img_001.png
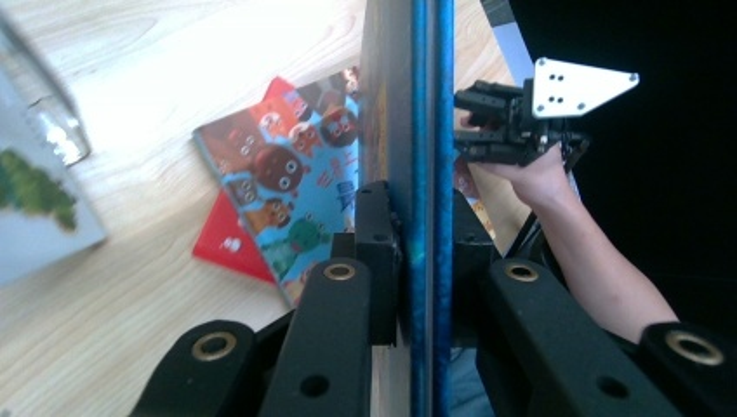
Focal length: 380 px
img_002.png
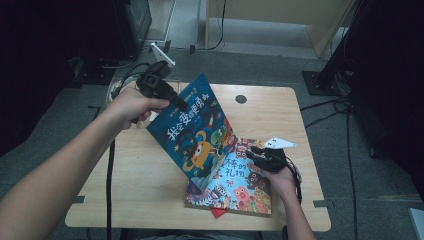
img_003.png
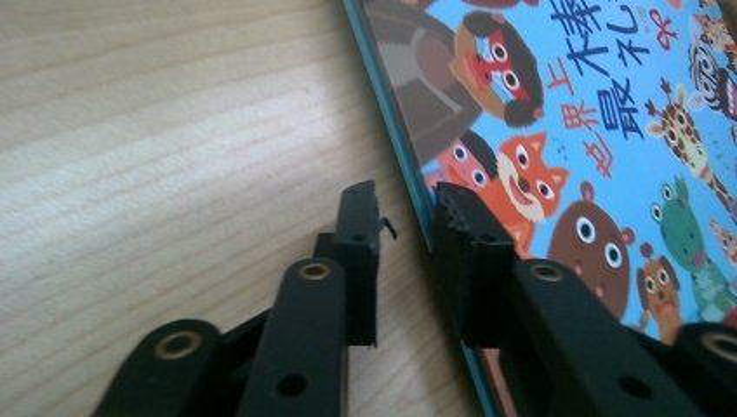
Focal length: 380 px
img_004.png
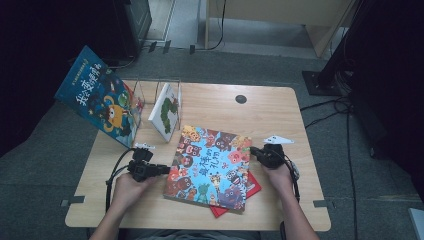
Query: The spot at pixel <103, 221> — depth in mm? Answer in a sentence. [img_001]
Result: I'd estimate 278 millimeters.
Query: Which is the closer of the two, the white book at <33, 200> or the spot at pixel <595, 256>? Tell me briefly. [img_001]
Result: The white book at <33, 200>, by the look of it.
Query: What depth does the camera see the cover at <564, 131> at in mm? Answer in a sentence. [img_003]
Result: The cover at <564, 131> sits about 150 millimeters away.
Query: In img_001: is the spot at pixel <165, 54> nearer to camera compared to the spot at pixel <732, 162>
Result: Yes
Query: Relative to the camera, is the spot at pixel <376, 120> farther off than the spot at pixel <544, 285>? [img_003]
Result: Yes
